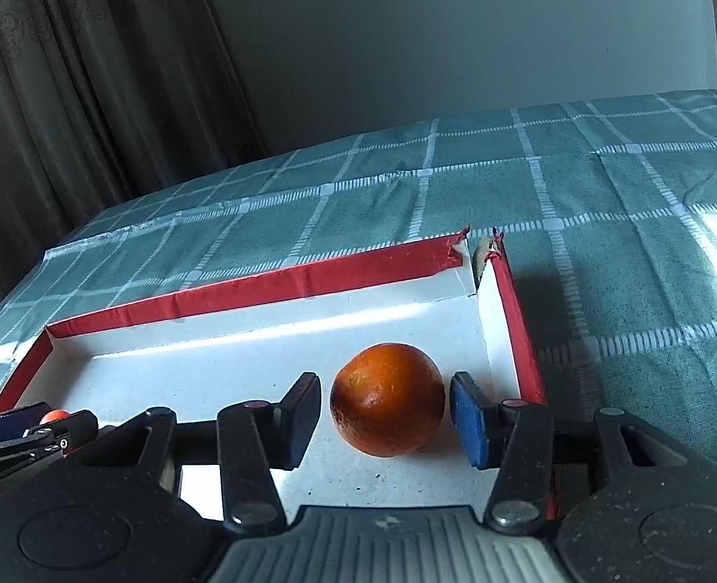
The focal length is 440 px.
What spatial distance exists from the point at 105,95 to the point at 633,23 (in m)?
1.154

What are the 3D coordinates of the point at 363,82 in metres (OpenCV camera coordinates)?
(0.008, -0.527, 1.034)

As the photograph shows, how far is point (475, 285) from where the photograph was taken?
220 millimetres

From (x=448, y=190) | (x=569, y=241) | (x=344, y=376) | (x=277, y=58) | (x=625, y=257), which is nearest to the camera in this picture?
(x=344, y=376)

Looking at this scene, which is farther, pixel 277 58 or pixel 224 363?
pixel 277 58

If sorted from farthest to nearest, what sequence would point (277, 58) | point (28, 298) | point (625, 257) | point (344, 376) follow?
point (277, 58) → point (28, 298) → point (625, 257) → point (344, 376)

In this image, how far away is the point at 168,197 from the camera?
1.858 ft

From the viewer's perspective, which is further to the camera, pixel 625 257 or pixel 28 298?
pixel 28 298

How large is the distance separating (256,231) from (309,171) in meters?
0.122

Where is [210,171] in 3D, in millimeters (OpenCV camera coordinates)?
(-416, -331, 1161)

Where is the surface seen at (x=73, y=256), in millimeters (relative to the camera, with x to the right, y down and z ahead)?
(-381, -43, 503)

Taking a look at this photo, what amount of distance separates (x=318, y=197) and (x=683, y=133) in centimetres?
34.5

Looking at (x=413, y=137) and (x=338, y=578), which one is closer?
(x=338, y=578)

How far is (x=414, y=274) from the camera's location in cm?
22.2

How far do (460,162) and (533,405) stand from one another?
30.9cm

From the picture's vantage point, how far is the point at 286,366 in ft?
0.733

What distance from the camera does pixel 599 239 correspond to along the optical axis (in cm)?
22.8

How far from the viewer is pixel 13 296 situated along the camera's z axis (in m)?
0.484

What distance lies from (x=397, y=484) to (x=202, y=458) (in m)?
0.089

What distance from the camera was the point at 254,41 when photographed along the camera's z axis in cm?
107.3

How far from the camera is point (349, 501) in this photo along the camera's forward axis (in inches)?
6.12

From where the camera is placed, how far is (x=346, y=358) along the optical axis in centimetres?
21.4

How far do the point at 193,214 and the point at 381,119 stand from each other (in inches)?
30.40
